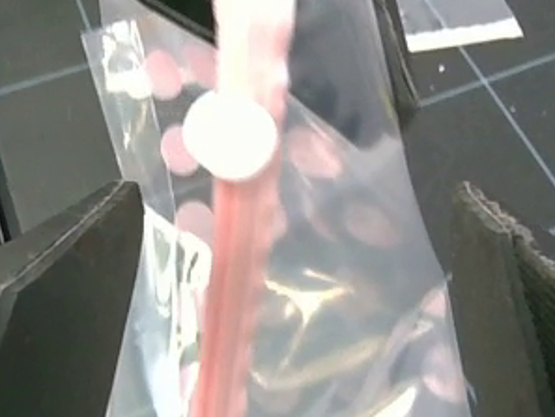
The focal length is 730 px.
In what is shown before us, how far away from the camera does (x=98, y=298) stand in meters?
0.12

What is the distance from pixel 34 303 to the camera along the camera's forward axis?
9.4 cm

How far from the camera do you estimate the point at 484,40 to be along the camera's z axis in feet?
1.52

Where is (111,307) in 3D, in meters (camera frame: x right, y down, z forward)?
(-0.028, 0.017, 0.130)

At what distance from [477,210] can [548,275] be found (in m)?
0.03

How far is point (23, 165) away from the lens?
16.32 inches

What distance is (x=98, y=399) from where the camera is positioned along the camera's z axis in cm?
12.4

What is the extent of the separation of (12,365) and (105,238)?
3.8cm

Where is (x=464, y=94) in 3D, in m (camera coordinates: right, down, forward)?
(0.116, -0.071, 0.444)

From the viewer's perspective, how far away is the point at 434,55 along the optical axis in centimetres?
45.7

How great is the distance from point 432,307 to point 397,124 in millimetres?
229

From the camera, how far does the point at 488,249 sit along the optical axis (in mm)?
119

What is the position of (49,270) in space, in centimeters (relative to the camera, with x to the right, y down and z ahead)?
(-3.0, 0.8, 9.9)

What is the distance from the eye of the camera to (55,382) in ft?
0.34

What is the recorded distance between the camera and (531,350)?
98 millimetres
